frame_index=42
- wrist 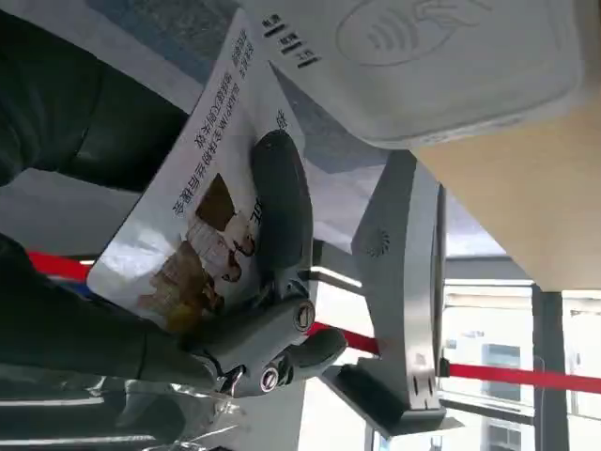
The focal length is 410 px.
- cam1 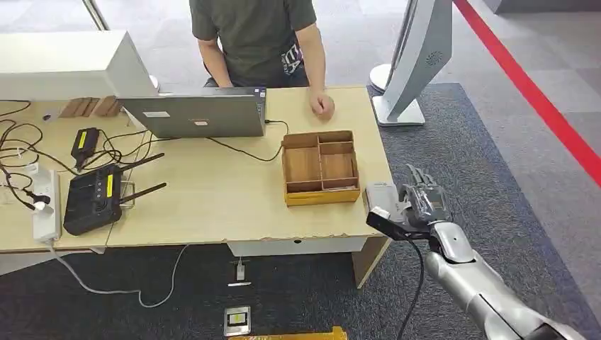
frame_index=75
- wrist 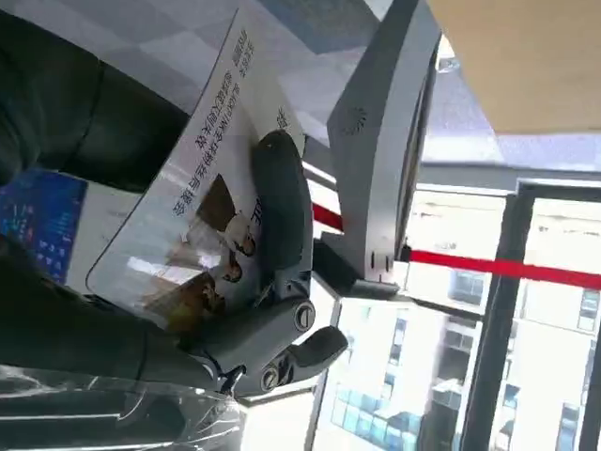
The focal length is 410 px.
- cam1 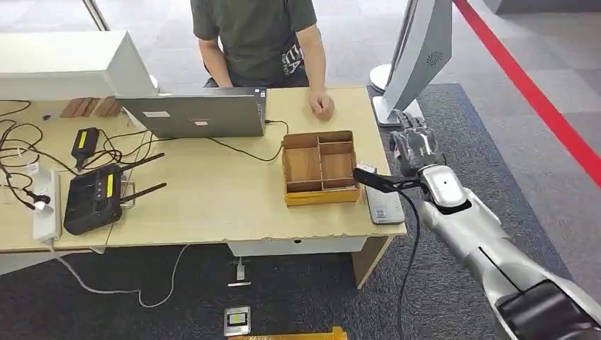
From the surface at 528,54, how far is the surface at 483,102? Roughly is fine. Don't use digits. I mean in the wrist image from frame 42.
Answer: One inch.
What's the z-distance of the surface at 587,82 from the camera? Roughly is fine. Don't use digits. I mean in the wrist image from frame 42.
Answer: Five inches.
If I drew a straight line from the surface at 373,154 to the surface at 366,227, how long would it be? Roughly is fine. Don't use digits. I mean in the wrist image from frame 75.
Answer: Eight inches.
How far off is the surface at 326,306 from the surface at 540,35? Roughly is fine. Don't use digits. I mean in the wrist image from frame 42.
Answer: One hundred thirty inches.
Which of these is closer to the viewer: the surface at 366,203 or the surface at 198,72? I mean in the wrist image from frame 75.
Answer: The surface at 366,203.
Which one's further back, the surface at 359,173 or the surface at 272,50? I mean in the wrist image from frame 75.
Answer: The surface at 272,50.
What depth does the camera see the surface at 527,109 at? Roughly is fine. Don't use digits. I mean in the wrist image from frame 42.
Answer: Six inches.
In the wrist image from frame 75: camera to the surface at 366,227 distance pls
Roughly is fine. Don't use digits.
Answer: Forty-seven inches.
